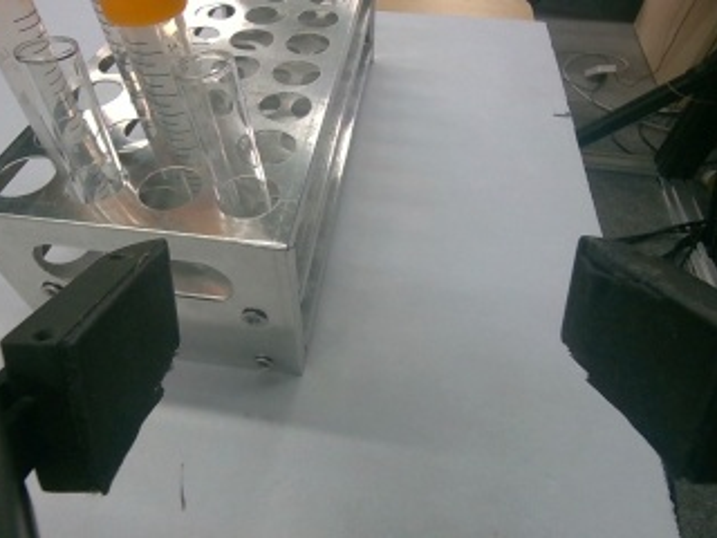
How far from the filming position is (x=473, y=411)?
0.18 m

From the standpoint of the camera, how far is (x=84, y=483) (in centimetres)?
6.7

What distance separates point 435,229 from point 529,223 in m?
0.05

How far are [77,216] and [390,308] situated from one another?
0.404ft

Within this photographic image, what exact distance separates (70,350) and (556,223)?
231 millimetres

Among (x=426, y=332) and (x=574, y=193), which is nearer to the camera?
(x=426, y=332)

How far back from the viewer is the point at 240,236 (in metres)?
0.13

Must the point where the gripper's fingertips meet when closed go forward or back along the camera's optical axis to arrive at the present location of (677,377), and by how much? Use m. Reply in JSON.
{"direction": "back", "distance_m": 0.040}

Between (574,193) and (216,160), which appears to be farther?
(574,193)

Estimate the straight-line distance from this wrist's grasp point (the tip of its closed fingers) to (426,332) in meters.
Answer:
0.09

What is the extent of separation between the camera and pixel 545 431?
17.6 cm

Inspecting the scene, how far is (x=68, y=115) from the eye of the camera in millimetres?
141

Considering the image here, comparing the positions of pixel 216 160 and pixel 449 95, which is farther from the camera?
pixel 449 95

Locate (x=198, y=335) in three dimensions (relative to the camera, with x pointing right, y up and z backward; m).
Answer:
(-0.058, -0.024, -0.173)

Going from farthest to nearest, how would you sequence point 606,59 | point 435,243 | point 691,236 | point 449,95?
point 606,59
point 691,236
point 449,95
point 435,243

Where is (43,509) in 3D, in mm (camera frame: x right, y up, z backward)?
(-102, -78, -151)

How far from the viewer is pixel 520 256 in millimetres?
230

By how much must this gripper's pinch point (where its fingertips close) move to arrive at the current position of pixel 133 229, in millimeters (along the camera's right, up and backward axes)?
(-67, 18, -22)

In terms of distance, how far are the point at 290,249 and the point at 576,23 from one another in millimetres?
2158

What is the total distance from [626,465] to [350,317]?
11.1cm

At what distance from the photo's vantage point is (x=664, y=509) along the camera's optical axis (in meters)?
0.16

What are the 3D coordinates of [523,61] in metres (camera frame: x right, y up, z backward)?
(0.116, 0.146, -0.348)

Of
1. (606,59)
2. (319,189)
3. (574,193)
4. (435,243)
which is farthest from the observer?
(606,59)

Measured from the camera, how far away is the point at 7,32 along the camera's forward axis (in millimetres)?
130

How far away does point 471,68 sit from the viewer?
13.43 inches

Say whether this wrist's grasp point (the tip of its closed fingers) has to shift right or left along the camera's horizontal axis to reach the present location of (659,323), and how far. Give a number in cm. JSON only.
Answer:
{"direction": "right", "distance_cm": 4.2}

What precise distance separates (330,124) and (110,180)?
80mm
